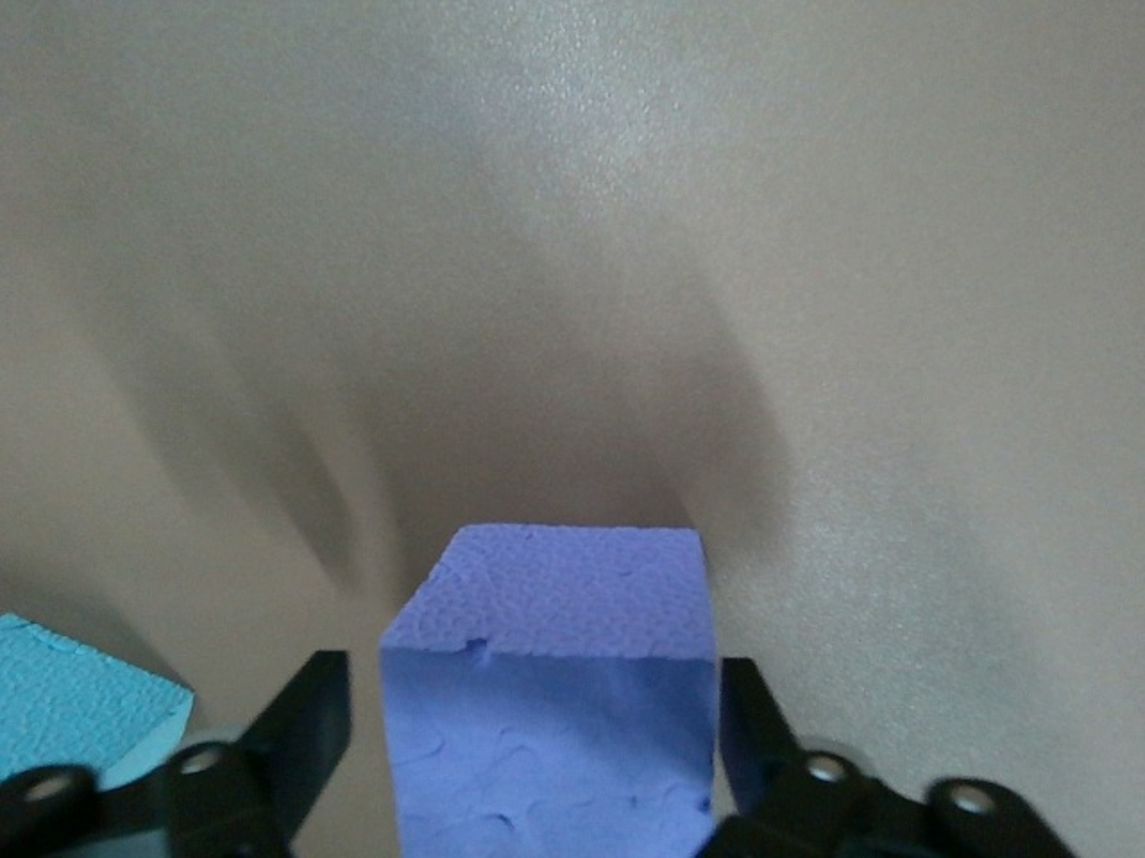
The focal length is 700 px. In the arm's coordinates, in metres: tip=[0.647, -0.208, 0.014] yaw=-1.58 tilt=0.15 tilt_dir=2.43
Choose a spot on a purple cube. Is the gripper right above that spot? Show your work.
Purple cube: at (553, 717)
Spot straight below the gripper: (534, 698)
Gap right in the image ≈ 0.011 m
Gap up in the image ≈ 0.022 m (measured in the arm's xy plane; from this camera angle, the point appears below the landing spot)
Image right, in the arm's axes = (cos(yaw), sin(yaw)) = (cos(-1.58), sin(-1.58)) = (-0.009, -1.000)
Image up, in the arm's axes = (-sin(yaw), cos(yaw)) = (1.000, -0.009)
Move = gap right × image right + gap up × image up = 0.011 × (-0.009, -1.000) + 0.022 × (1.000, -0.009) = (0.022, -0.011) m
Target = tip + move = (0.647, -0.208) + (0.022, -0.011) = (0.669, -0.219) m
Length of the move = √(0.022² + (-0.011)²) = 0.025 m
Lined up (within 0.02 m)? 0.025 ≥ 0.02, so no
